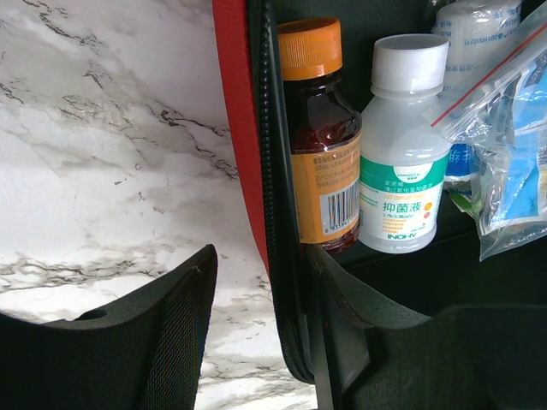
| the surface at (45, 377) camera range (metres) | 0.04 |
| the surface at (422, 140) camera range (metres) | 0.14 |
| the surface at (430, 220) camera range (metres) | 0.17 |
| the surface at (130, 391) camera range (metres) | 0.06 |
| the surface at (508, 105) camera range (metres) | 0.13 |
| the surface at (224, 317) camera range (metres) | 0.25 |
